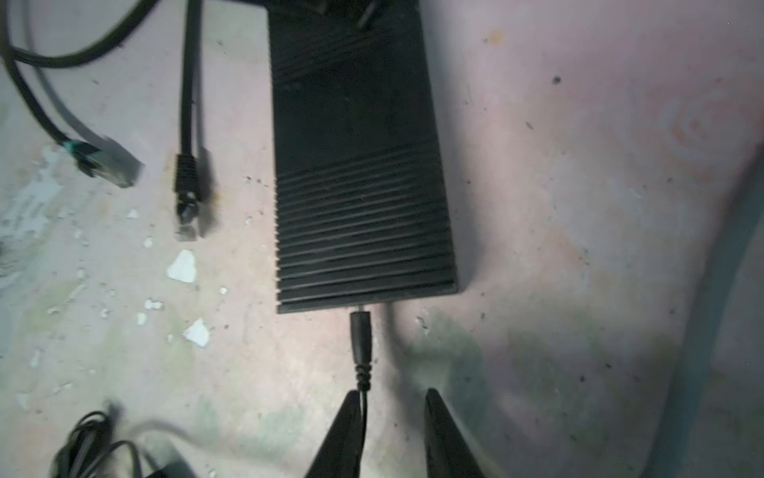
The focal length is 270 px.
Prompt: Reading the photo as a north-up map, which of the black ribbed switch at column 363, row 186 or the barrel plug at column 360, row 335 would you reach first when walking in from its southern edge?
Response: the barrel plug

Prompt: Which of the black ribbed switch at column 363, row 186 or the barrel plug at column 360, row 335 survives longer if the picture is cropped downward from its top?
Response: the barrel plug

